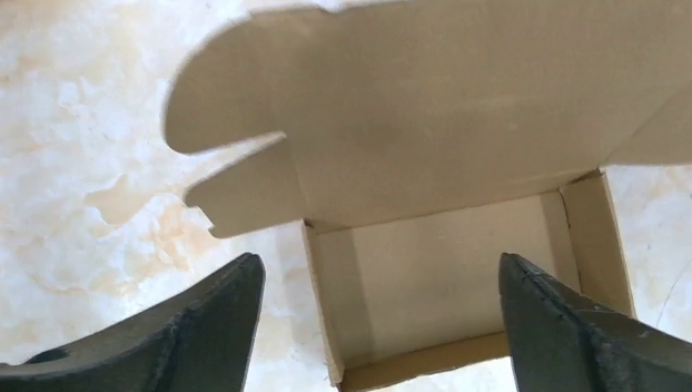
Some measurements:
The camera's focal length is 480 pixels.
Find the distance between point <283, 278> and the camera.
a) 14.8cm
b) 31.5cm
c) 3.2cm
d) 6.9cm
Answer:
b
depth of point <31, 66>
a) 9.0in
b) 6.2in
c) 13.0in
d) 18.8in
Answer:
c
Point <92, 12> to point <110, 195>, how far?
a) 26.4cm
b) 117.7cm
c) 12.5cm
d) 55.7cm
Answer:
c
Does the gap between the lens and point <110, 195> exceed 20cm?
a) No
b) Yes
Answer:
b
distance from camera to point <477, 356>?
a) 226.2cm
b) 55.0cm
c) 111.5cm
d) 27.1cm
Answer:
d
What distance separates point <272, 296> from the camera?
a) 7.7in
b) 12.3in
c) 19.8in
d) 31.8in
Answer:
b
